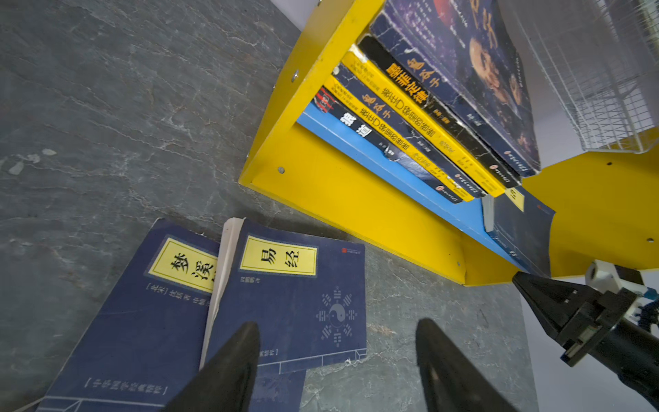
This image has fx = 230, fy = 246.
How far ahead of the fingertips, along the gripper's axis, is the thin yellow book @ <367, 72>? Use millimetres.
approximately 120 millimetres
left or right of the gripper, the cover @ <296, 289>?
left
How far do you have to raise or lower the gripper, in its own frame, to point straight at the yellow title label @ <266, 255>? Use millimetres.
63 millimetres down
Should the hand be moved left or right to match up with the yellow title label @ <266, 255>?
left
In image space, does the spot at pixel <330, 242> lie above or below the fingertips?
above
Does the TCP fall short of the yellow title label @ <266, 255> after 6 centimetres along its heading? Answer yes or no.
yes
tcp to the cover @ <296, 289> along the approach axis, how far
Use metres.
approximately 0.124 metres
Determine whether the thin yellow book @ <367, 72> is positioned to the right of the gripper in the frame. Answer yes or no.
yes
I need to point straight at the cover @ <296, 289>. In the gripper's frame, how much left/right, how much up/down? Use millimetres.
38 millimetres left / 102 millimetres down
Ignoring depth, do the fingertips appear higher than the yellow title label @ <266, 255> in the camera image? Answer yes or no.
no
